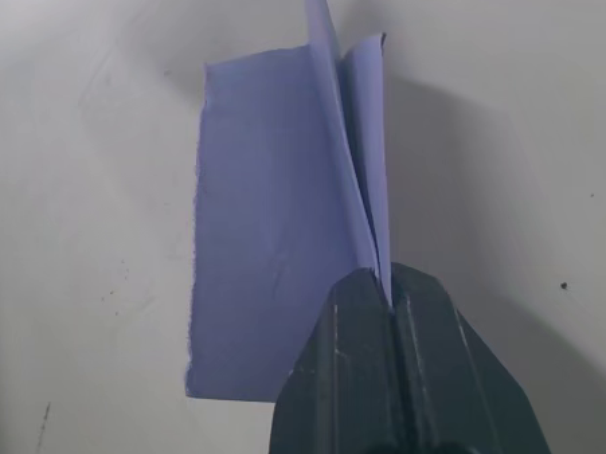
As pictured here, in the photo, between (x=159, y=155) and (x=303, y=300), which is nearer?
(x=303, y=300)

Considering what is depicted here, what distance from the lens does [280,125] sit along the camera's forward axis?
137mm

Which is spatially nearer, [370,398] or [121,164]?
[370,398]

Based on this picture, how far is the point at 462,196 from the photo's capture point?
0.392 ft

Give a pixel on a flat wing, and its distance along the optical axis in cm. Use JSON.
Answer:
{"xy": [264, 243], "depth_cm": 11.8}

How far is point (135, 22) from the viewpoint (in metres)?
0.27

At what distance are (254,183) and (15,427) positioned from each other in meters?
0.13

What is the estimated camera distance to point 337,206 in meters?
0.12

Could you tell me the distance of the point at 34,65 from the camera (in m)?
0.32

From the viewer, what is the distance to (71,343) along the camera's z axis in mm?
185

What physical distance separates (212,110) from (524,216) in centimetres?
9.2

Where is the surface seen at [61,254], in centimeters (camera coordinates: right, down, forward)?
(-9.5, 1.1, 21.3)

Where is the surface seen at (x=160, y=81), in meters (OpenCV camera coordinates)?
(-0.061, -0.063, 0.229)

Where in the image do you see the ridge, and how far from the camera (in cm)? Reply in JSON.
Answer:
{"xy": [340, 109], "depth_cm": 11.7}

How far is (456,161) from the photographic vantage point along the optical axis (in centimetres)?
12.5

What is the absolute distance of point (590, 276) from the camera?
99 mm

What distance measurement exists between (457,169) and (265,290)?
54mm

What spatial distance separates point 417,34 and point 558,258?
0.08 meters

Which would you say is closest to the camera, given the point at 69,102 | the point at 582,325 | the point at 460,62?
the point at 582,325
